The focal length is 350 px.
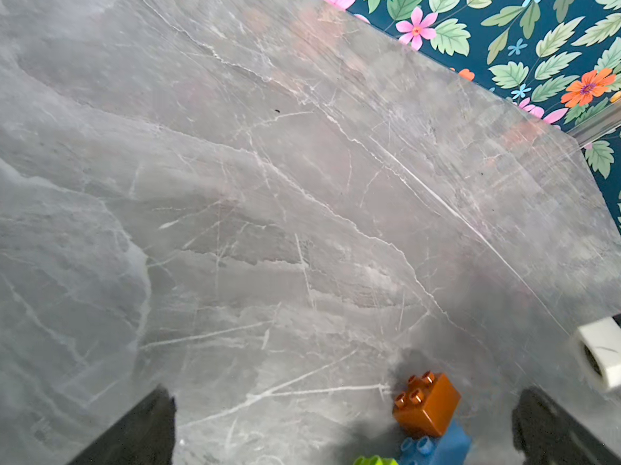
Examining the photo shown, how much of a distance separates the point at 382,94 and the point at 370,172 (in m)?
0.112

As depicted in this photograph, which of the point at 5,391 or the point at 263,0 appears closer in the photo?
the point at 5,391

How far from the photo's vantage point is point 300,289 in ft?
0.796

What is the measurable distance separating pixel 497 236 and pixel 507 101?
0.305 metres

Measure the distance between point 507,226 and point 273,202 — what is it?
30.0 cm

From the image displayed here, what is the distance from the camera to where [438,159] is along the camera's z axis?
0.382 meters

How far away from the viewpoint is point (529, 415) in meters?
0.087

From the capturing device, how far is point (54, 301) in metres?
0.184

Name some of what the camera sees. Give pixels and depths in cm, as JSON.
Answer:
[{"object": "orange brick", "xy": [427, 402], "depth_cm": 21.6}]

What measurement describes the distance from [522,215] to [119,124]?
443 millimetres

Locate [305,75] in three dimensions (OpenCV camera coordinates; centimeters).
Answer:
(-0.4, -14.0, 32.8)

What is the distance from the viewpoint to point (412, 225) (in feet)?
1.051

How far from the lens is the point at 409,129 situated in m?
0.378

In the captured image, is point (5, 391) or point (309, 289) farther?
point (309, 289)

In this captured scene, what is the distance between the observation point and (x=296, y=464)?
20.3 cm

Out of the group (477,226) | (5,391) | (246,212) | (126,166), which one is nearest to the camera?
(5,391)

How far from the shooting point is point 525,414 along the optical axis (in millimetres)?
89

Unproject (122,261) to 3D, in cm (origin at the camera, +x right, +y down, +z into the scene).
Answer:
(-9.8, 1.4, 20.2)
